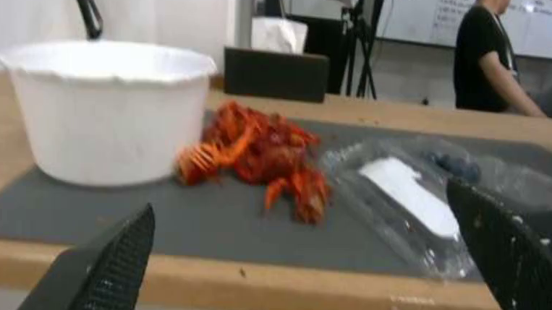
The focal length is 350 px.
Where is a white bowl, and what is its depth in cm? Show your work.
Pixel: (109, 111)
Edges: (21, 113), (203, 113)
Size in pixels = 203 − 21 = 182 px
Physical size ≈ 18.3 cm
Depth = focal length × physical size / size in pixels = 350 × 18.3 / 182 = 35.2 cm
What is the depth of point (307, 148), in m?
0.526
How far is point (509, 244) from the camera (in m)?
0.088
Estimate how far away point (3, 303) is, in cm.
108.9
